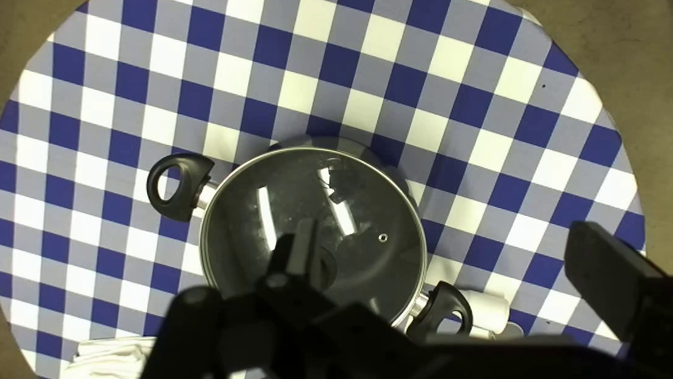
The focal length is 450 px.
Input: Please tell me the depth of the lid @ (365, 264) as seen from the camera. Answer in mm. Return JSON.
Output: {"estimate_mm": 574}
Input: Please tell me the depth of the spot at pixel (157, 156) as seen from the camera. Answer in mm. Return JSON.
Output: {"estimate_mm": 596}
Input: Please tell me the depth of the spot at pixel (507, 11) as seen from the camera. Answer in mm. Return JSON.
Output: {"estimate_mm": 480}
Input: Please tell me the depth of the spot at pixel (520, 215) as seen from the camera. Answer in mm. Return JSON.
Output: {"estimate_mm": 553}
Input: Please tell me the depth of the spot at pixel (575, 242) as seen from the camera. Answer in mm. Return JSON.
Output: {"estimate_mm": 151}
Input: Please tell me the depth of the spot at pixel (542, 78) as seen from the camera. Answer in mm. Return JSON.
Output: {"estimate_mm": 499}
